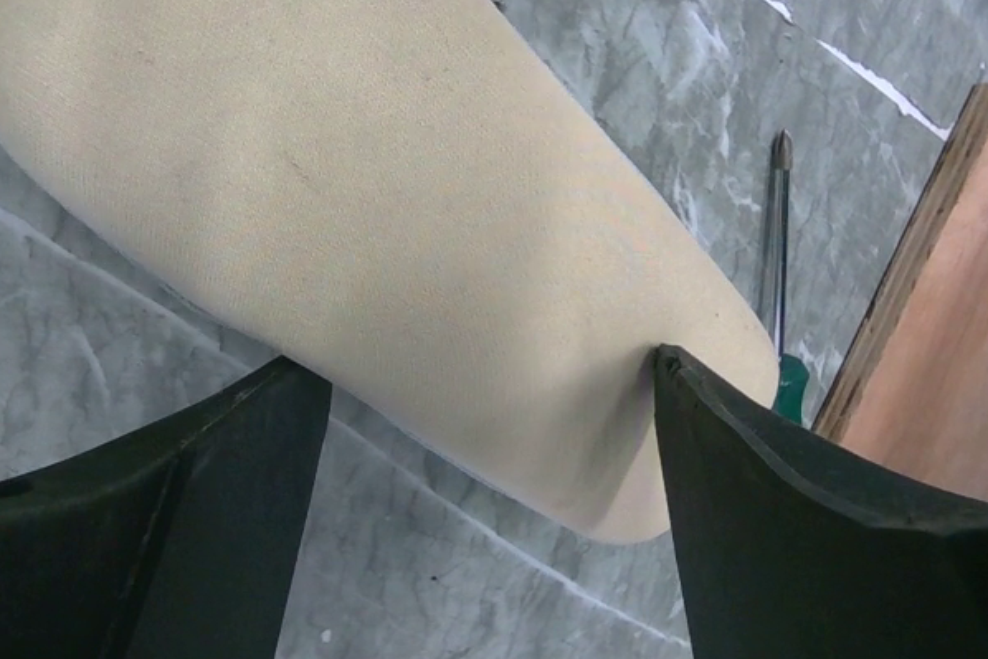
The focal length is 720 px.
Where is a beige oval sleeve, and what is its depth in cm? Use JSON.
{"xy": [260, 83], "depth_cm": 10.0}
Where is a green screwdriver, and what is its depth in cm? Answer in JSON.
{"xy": [780, 177], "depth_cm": 22.1}
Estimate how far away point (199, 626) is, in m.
0.09
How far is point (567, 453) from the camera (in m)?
0.14
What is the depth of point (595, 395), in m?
0.14
